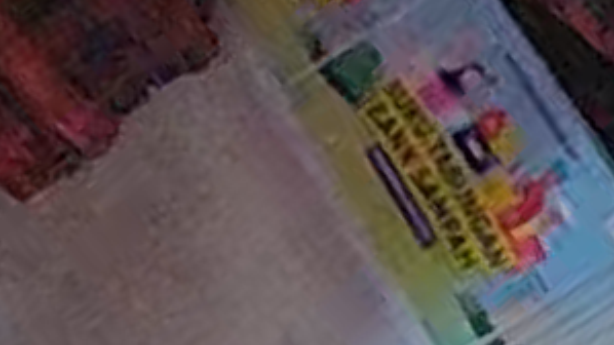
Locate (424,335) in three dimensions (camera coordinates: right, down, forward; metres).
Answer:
(0.052, 0.072, 0.677)

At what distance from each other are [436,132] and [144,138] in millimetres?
140

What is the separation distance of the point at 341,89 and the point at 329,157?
3.3 centimetres

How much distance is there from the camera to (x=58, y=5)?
18.00 inches

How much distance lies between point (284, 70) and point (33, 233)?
139mm

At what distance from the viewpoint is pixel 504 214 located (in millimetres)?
675

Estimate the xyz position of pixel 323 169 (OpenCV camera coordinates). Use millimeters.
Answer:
(8, -1, 707)

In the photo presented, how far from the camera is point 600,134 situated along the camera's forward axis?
2.277ft

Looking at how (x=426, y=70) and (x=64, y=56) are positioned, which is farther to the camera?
(x=426, y=70)

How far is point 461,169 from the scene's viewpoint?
0.688 meters

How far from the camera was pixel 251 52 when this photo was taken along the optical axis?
0.731 metres

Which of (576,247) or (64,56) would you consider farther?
(576,247)

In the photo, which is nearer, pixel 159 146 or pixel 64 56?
pixel 64 56

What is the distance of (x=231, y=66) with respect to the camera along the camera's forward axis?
0.731 meters

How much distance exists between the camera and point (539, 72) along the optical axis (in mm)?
695

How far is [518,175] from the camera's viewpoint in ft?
2.224

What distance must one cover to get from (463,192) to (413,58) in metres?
0.070

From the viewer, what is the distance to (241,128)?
72.4cm

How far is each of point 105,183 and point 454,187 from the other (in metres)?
0.167

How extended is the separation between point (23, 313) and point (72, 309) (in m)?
0.022

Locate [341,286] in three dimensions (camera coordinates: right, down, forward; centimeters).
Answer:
(1.6, 5.2, 69.5)
